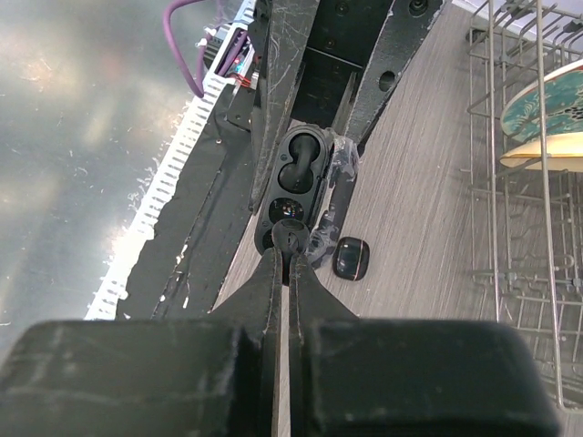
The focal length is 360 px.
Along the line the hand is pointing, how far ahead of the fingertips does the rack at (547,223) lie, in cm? 12.3
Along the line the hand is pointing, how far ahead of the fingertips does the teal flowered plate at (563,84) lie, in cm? 27.5
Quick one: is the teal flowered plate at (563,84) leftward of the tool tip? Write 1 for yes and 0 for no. 0
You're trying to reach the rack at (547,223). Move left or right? right
